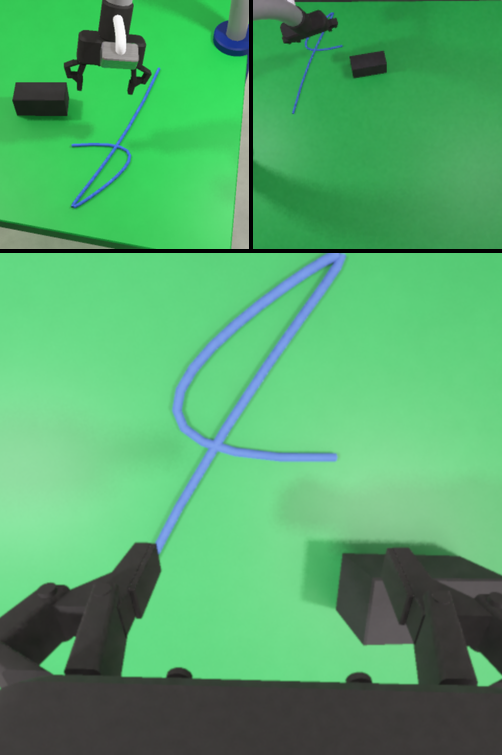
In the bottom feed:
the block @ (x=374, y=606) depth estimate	20.7 cm.
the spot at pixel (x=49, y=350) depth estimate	20.5 cm.
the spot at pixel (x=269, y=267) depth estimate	21.2 cm.
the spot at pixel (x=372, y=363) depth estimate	23.0 cm.
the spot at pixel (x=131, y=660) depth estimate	24.5 cm.
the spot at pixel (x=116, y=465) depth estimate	22.1 cm.
